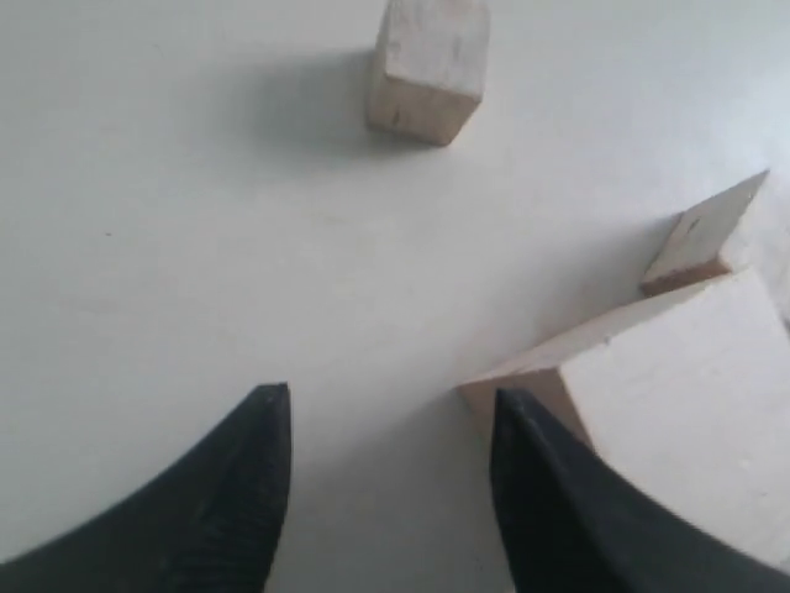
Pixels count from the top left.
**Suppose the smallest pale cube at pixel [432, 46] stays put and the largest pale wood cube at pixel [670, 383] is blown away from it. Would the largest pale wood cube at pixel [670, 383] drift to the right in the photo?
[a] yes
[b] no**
a

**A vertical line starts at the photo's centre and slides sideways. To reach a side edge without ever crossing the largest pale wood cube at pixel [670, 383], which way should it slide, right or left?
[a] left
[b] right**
a

